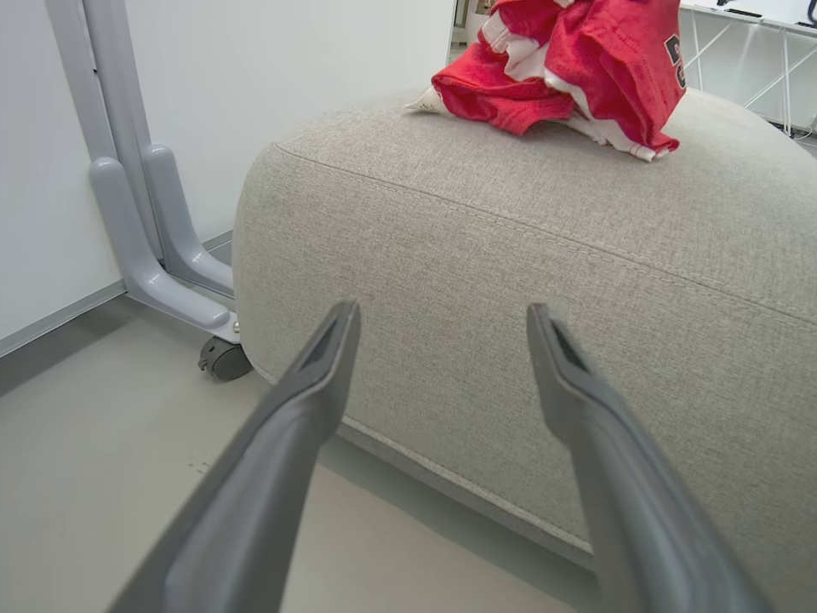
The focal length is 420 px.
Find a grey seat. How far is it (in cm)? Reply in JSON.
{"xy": [567, 281], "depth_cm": 23.9}
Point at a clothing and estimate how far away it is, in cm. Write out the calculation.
Position in the image: (567, 68)
Edge pixels: (431, 80), (685, 80)
Apparent size = 685 − 431 = 254 px
True size ≈ 17.4 cm
Distance = focal length × true size ÷ apparent size = 420 × 17.4 ÷ 254 = 28.8 cm
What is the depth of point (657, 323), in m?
0.226
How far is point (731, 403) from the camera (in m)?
0.217
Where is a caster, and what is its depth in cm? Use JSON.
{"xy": [225, 358], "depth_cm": 51.0}
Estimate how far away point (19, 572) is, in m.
0.326
